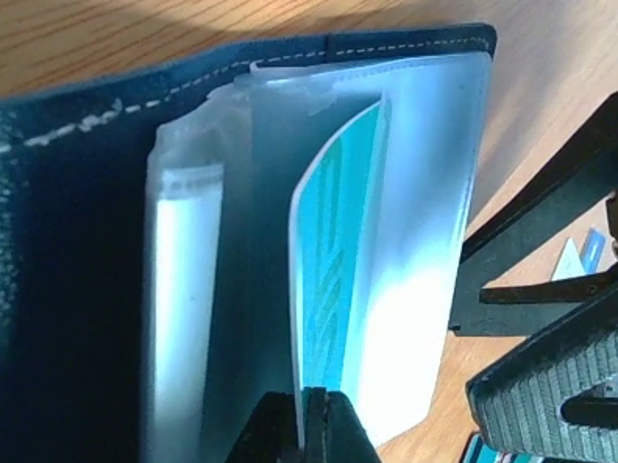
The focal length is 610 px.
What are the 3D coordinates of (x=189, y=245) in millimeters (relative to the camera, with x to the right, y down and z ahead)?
(-15, 2, 75)

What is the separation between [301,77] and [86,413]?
5.8cm

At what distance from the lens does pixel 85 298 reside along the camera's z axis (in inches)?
3.10

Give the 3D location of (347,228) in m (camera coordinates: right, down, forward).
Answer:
(0.007, -0.001, 0.111)

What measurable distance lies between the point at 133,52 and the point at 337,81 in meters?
0.04

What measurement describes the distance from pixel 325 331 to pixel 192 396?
0.04m

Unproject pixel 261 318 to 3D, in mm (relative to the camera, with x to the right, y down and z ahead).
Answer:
(-8, 15, 105)

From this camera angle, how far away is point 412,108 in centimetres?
11.9

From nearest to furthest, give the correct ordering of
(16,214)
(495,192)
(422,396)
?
(16,214)
(422,396)
(495,192)

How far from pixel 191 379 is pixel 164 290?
1.5cm

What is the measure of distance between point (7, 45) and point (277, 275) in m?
0.06

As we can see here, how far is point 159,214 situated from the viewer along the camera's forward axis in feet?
0.23

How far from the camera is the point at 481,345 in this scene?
0.754 ft

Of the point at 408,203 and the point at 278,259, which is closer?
the point at 278,259

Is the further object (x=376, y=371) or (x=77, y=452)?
(x=376, y=371)

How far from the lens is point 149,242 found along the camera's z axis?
0.239 feet

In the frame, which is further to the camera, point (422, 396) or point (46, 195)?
point (422, 396)

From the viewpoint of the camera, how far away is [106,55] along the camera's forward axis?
70mm

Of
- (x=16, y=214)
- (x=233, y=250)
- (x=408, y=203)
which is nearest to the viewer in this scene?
(x=16, y=214)

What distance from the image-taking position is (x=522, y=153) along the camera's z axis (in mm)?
199

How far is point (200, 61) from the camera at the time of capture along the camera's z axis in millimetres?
79

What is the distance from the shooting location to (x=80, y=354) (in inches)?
3.19

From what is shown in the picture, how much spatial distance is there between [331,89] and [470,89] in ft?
0.15
